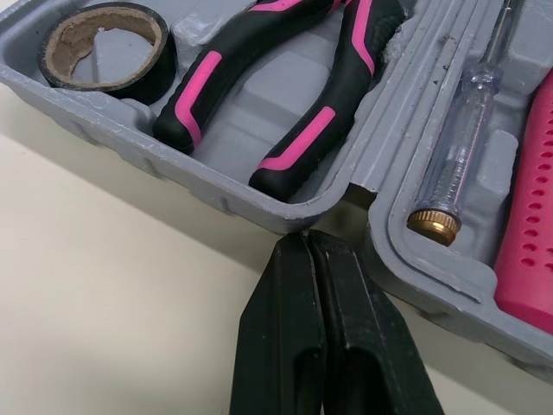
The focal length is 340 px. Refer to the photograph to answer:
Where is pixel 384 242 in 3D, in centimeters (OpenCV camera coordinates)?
(2.5, 0.8, 8.1)

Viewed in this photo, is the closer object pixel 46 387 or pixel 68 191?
pixel 46 387

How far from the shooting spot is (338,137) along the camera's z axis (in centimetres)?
10.0

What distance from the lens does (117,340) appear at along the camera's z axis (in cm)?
8.7

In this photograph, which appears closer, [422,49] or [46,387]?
[46,387]

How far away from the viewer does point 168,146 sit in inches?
3.54

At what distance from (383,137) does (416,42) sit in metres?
0.042

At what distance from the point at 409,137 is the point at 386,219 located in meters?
0.028

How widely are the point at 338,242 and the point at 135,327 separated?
57 mm

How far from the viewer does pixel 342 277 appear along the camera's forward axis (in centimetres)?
7.3

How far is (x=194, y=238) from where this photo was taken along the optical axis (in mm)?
98

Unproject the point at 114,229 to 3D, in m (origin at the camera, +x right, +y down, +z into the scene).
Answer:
(-0.047, 0.006, 0.098)

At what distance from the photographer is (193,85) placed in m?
0.096

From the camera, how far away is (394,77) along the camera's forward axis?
10.7 centimetres

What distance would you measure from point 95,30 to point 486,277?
5.68 inches

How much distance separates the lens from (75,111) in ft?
0.298

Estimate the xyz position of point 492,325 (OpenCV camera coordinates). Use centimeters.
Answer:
(4.7, 2.6, 7.5)

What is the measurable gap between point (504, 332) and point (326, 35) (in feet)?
0.369

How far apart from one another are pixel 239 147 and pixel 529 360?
0.311ft

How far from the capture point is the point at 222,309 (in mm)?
92

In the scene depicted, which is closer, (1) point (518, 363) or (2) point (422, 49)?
(1) point (518, 363)
